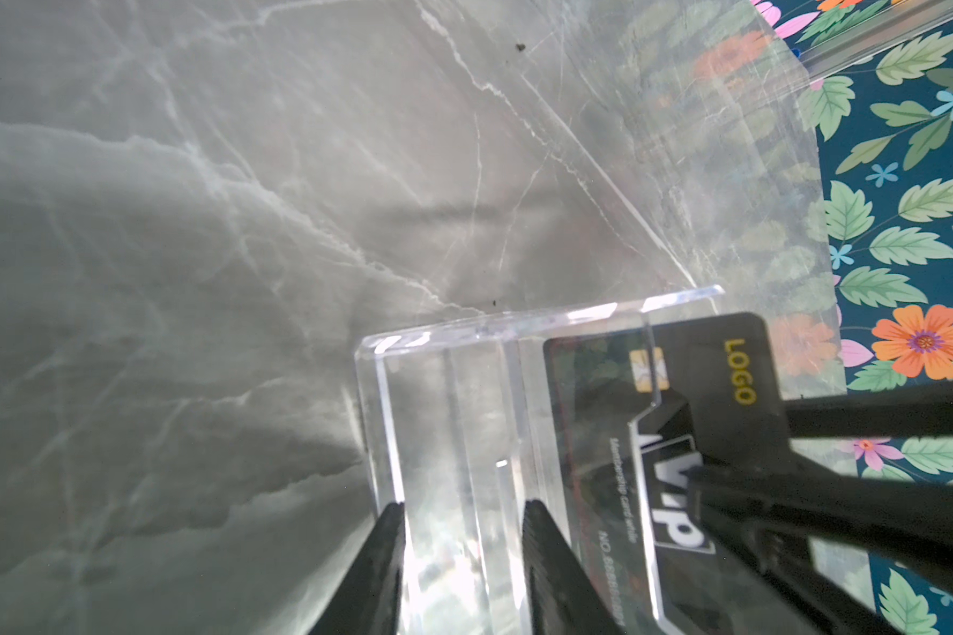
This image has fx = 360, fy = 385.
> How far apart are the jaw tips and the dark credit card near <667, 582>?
That's about 6.2 cm.
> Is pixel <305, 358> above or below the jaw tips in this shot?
In the shot, pixel <305, 358> is above the jaw tips.
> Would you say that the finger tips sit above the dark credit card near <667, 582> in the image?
Yes.
